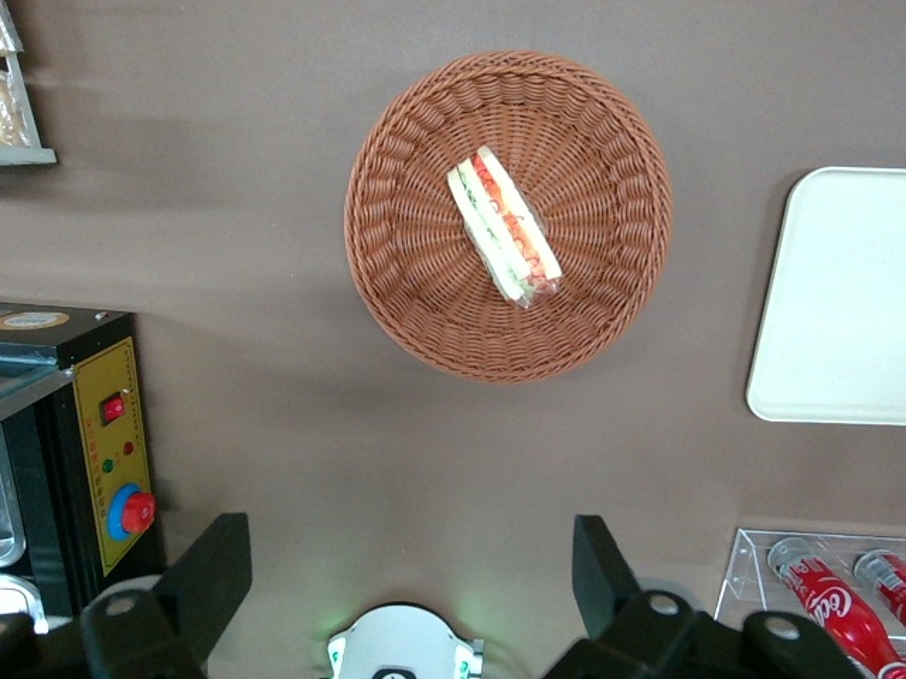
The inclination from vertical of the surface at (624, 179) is 28 degrees.
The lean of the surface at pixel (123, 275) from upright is 90 degrees.
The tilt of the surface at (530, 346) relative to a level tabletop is 53 degrees.
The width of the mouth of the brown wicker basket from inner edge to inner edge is 273mm.
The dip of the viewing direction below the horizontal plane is 72 degrees.
